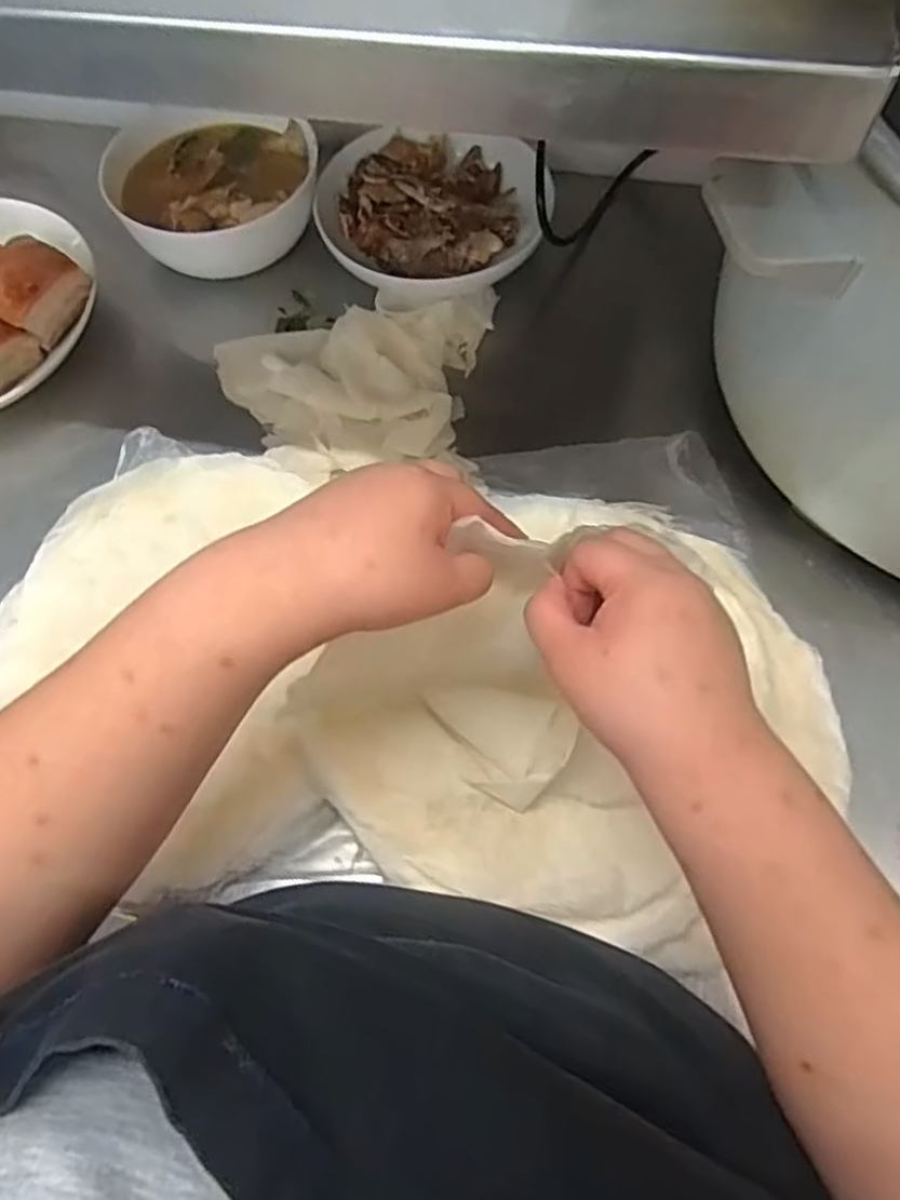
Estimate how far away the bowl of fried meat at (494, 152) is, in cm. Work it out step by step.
Edges: (312, 216), (537, 216)
Real span ≈ 19.3 cm
Apparent span = 537 - 312 = 225 px
Focal length ≈ 770 px
Distance = focal length * real span / apparent span = 770 * 19.3 / 225 = 66.0 cm
